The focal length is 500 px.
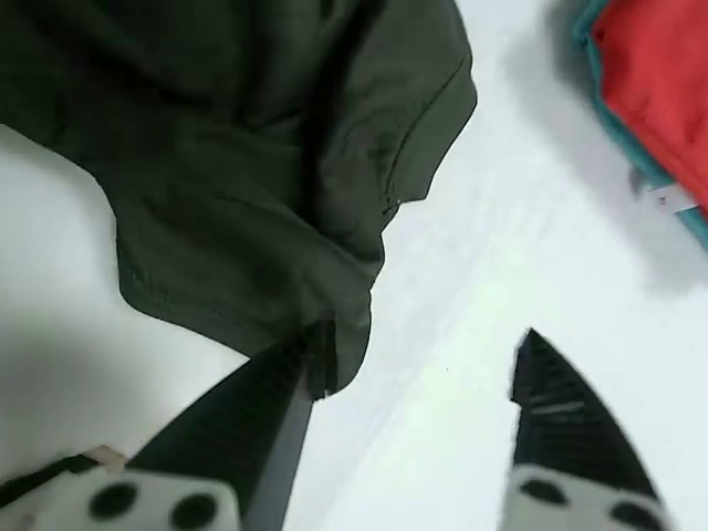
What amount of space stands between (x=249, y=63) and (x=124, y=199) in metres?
0.073

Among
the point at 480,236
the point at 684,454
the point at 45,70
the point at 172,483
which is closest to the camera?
the point at 172,483

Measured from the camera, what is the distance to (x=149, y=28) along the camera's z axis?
0.187 metres

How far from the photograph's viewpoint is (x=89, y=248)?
7.87 inches

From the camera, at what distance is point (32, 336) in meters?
0.199

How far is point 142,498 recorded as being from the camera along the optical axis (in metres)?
0.072

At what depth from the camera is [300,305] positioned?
0.694ft

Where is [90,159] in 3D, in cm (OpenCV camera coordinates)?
(-10.6, -4.1, 19.4)

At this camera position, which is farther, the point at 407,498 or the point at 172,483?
the point at 407,498

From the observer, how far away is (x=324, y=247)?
0.690 ft

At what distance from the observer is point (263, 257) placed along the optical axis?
8.16 inches

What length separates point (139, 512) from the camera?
70mm

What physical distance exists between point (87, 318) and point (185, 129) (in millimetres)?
86

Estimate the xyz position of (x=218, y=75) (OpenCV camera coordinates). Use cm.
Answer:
(-5.8, -7.5, 19.7)

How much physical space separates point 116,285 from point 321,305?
3.29 inches

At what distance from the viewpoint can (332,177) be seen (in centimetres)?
20.8

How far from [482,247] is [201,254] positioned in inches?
5.03

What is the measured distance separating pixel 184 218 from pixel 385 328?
10.1 cm

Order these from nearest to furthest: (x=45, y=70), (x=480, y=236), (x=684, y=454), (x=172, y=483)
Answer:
(x=172, y=483) < (x=45, y=70) < (x=480, y=236) < (x=684, y=454)

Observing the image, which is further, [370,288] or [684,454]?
[684,454]

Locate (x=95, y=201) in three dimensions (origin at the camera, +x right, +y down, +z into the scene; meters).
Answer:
(-0.106, -0.025, 0.198)

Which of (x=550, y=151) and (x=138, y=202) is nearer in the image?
(x=138, y=202)

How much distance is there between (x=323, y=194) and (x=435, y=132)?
58mm
